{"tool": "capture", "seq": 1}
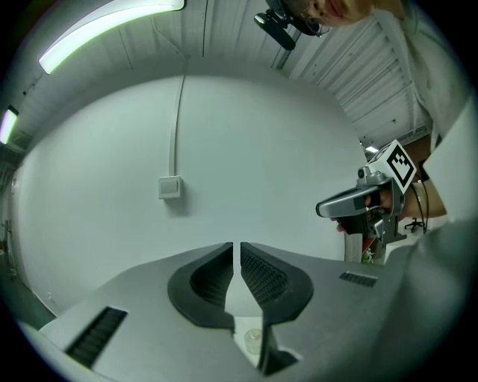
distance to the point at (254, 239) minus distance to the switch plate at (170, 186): 77 mm
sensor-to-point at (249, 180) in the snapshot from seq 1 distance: 503 mm
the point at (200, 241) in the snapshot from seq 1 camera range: 411 mm
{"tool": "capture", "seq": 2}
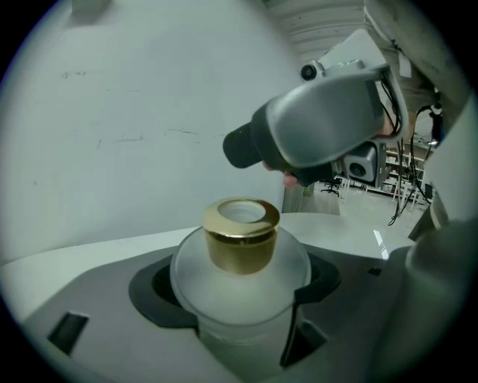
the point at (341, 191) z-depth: 3230 mm
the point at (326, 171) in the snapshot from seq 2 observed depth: 106 mm
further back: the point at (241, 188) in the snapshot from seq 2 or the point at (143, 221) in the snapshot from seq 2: The point at (241, 188) in the snapshot from seq 2
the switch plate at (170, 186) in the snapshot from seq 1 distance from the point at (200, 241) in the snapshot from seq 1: 244 mm
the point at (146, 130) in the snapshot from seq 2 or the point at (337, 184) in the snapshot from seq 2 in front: The point at (146, 130) in the snapshot from seq 2
